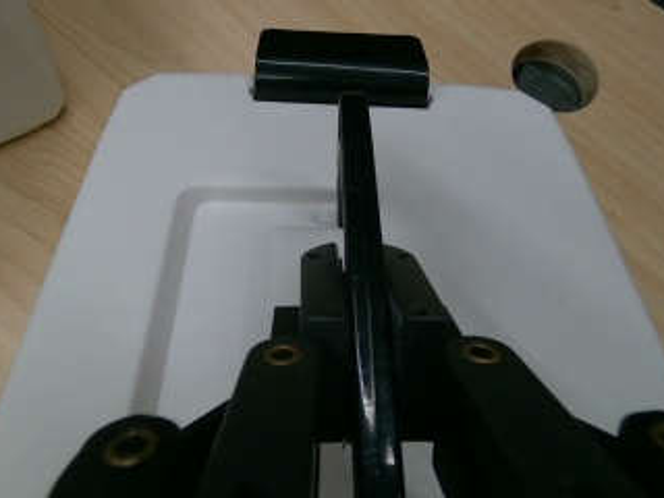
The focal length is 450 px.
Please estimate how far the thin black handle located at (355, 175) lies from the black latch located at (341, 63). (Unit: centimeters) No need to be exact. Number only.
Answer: 10
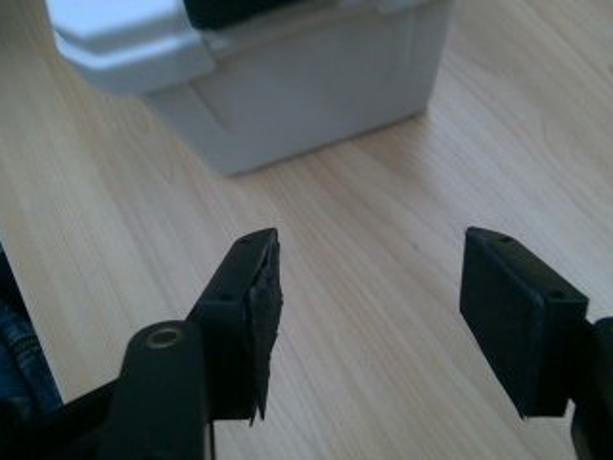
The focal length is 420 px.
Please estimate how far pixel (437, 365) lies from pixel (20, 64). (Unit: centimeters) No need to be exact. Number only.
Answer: 40
